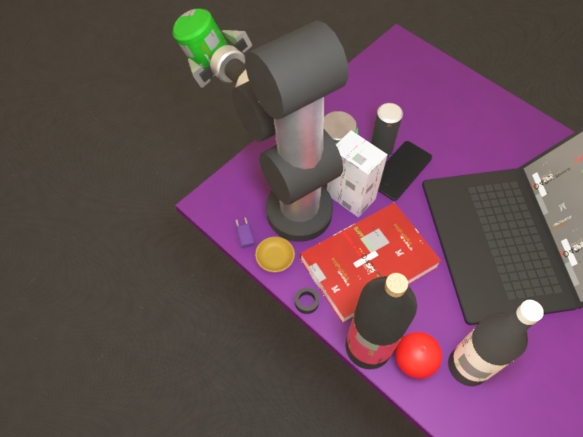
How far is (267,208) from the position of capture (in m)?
1.14

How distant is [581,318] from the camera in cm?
105.7

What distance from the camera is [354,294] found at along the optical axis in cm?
104.6

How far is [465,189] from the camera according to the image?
1.19 m

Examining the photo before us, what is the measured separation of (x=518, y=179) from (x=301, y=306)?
0.57 m

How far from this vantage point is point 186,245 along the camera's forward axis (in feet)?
6.43

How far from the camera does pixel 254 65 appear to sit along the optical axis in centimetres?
80.1

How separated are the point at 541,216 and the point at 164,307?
1.23 metres

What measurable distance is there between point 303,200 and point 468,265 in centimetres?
36.3

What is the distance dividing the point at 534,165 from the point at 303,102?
64.0cm

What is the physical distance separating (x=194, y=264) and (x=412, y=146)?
3.195ft

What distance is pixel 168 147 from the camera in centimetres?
217.4

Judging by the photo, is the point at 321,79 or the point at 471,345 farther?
the point at 471,345

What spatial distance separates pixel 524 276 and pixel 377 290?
1.478 feet

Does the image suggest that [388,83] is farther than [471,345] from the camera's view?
Yes

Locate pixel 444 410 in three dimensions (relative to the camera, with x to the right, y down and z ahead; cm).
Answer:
(27.4, 34.4, 97.2)

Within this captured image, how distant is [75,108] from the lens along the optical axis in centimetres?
227.1

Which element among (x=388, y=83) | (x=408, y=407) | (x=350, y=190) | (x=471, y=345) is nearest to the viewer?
(x=471, y=345)

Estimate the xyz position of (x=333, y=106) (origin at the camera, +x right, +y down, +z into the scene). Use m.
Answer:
(0.101, -0.272, 1.318)

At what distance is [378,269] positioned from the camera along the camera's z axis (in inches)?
42.21

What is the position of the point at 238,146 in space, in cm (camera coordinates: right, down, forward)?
(-21.2, -29.0, 217.9)

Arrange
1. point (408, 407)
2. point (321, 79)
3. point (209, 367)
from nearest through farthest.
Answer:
point (321, 79) < point (408, 407) < point (209, 367)
